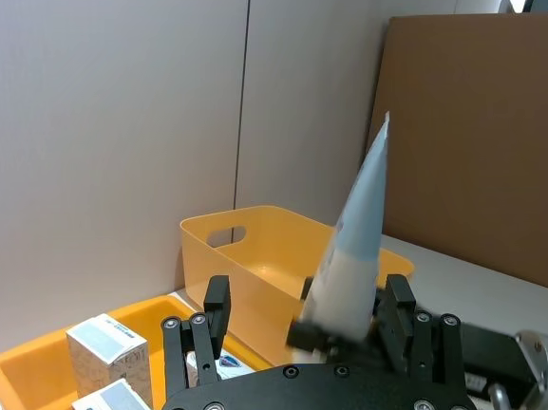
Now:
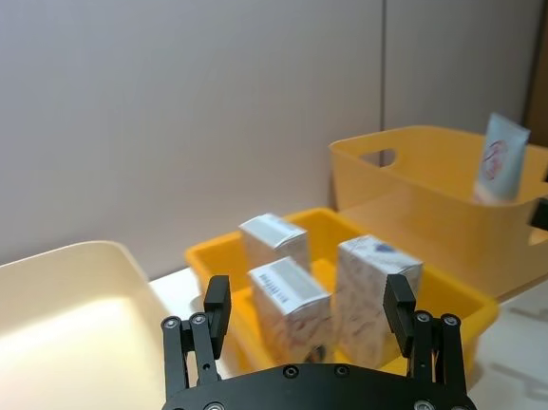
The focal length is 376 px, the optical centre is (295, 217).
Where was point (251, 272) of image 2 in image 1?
[76, 404]
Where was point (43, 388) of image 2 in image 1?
out of view
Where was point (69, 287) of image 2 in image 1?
out of view
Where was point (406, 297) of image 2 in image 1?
on the gripper
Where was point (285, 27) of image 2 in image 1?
[140, 106]
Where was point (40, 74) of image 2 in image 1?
out of view
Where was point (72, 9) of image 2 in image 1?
out of view
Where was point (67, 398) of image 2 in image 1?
out of view
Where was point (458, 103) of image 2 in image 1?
[302, 185]
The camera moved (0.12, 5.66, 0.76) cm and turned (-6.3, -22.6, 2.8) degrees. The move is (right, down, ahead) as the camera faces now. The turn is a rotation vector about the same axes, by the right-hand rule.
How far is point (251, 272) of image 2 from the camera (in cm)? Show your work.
In image 1: (76, 404)
Lens distortion: small
Corrected for the turn = (76, 404) rotated by (6.3, 22.6, -2.8) degrees = (256, 341)
Parallax in y = 341 - 272 = 69 px
Pixels from centre = 341 - 217 = 124 px
Depth = (focal length × move down - pixels from centre × move ahead) / parallax = (376 × 5.66 - 124 × 0.76) / 69 = (2128.16 - 94.24) / 69 = 2033.92 / 69 = 29.5 cm
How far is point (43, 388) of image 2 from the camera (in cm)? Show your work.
In image 1: out of view, so can't triangulate
Estimated depth ≈ 32.4 cm
